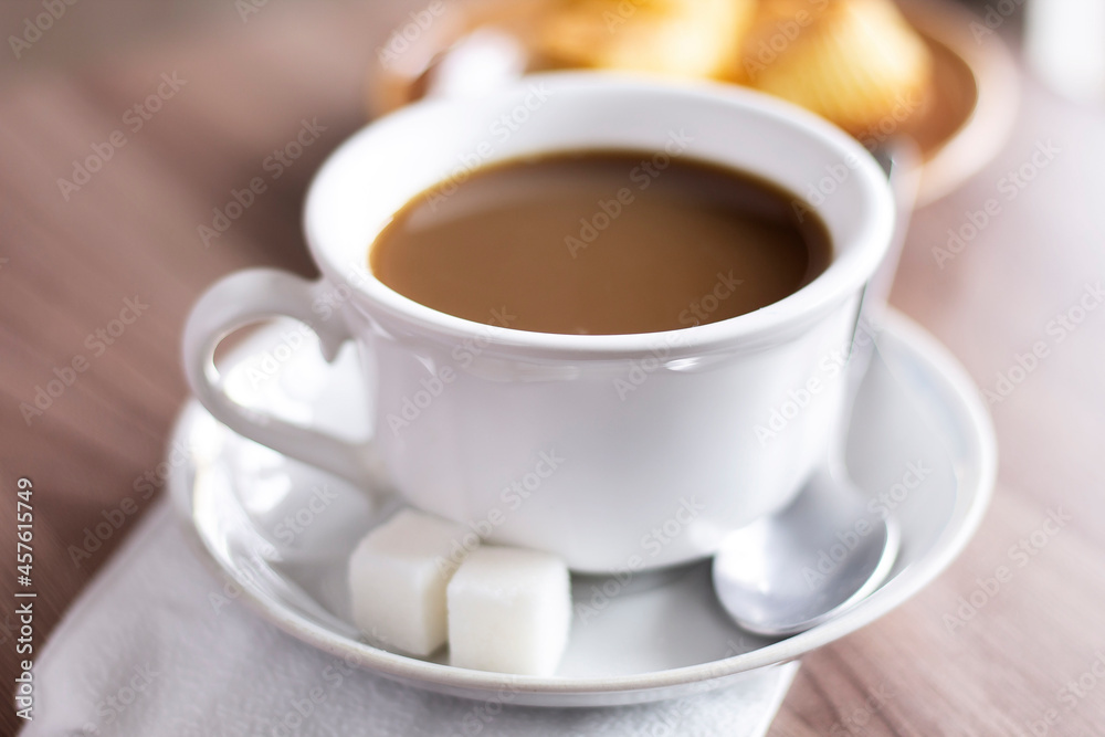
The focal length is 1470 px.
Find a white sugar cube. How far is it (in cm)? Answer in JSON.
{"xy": [407, 580], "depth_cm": 23.1}
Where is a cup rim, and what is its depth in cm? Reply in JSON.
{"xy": [627, 345], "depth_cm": 21.4}
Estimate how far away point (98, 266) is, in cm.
33.1
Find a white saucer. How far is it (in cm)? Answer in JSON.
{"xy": [618, 618], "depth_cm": 24.5}
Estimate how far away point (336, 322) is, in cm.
24.7
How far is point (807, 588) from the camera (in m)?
0.242
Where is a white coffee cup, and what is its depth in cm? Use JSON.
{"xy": [570, 393], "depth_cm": 22.1}
